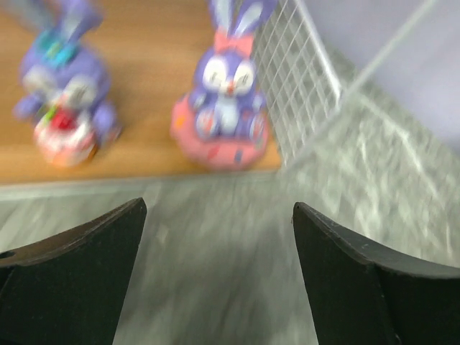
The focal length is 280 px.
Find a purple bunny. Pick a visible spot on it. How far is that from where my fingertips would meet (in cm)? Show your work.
Where the fingertips would meet: pixel (217, 207), depth ≈ 14.9 cm
Purple bunny: pixel (226, 100), depth ≈ 16.0 cm
Forward = object depth - fingertip depth = 16.0 - 14.9 = 1.1 cm
Right of the fingertips ≈ 0.4 cm
Down from the fingertips ≈ -5.9 cm
Total distance = √(forward² + right² + down²) = √(1.1² + 0.4² + (-5.9)²) = 6.0 cm
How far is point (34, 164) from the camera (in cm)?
14.9
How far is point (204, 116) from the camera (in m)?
0.157
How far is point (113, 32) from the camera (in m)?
0.208
